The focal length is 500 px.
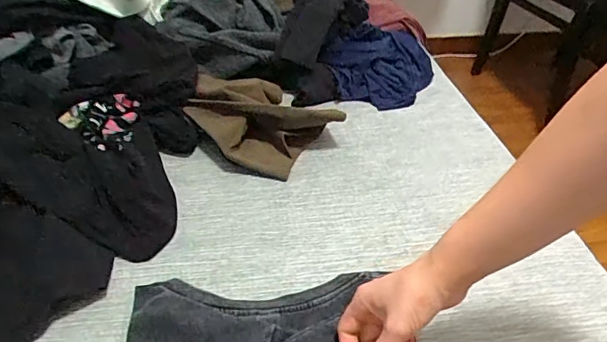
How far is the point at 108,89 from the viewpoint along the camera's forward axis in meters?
0.788

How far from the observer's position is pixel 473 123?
2.726 feet

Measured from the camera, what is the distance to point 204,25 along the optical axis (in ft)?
2.765

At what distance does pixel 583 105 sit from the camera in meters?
0.350

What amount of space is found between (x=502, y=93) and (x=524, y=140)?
31.0cm

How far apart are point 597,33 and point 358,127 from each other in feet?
5.073

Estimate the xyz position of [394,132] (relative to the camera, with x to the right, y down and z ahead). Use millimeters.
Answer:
(146, -62, 799)

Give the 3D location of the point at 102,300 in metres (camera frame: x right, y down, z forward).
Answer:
(-0.212, 0.137, 0.527)

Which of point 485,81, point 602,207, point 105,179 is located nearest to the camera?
point 602,207

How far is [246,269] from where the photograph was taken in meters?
0.567

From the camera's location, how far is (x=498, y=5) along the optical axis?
1.756 m

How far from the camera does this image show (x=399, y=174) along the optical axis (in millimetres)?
717

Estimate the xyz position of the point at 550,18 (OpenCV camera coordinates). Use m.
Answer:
(0.893, -0.552, 1.806)

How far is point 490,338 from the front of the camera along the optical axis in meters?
0.502

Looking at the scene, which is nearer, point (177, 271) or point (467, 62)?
point (177, 271)

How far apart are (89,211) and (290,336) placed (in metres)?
0.307

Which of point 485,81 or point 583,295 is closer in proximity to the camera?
point 583,295

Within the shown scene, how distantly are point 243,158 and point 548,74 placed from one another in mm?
1554

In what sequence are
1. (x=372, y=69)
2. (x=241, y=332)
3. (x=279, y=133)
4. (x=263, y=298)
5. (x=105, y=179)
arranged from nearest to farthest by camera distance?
(x=241, y=332) → (x=263, y=298) → (x=105, y=179) → (x=279, y=133) → (x=372, y=69)

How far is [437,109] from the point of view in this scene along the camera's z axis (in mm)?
861

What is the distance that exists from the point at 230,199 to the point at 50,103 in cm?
34.3

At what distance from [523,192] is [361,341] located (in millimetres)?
206
